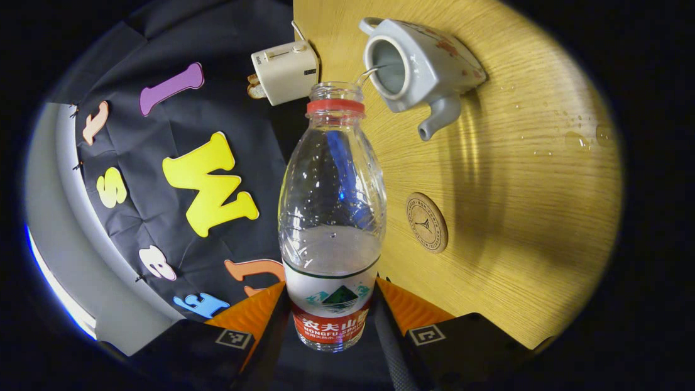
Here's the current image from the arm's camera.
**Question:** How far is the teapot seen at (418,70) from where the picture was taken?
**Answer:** 0.104 m

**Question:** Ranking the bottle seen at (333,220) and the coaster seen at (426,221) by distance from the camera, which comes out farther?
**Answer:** The coaster

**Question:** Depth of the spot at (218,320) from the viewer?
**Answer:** 0.068 m

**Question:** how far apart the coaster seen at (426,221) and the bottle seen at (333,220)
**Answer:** 0.259 m

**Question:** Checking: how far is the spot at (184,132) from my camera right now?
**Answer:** 0.498 m

